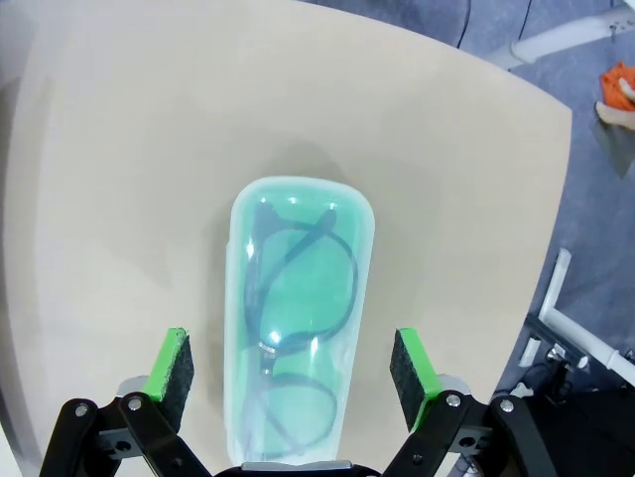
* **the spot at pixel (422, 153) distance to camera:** 17.0 cm.
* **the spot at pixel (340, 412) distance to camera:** 17.6 cm.
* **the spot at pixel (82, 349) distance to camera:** 17.9 cm.
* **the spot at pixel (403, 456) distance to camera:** 7.3 cm.
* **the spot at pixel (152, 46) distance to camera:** 14.6 cm.
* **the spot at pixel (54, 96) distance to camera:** 14.5 cm.
